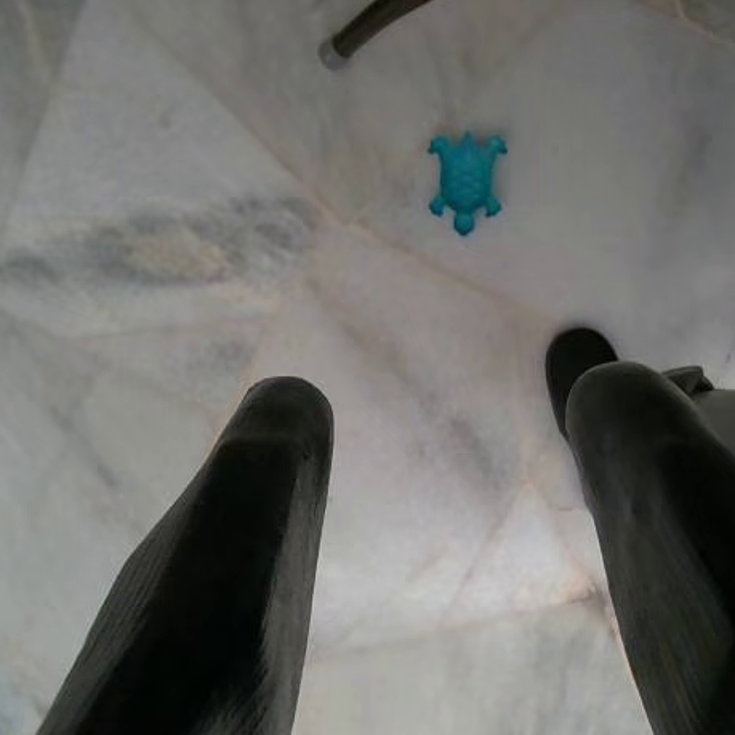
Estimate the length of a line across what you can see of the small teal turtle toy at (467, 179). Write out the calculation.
Physical size ≈ 9.2 cm
Edges: (467, 132), (467, 234)
Size in the image = 234 − 132 = 102 px
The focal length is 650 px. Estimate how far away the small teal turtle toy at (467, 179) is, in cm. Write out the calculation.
Depth = focal length × physical size ÷ size in the image = 650 × 9.2 ÷ 102 = 58.6 cm
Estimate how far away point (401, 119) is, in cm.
61.4
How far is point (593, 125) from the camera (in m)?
0.592
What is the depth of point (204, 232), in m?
0.660
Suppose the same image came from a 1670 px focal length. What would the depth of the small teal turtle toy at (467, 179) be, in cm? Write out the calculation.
Depth = focal length × physical size ÷ size in the image = 1670 × 9.2 ÷ 102 = 150.6 cm
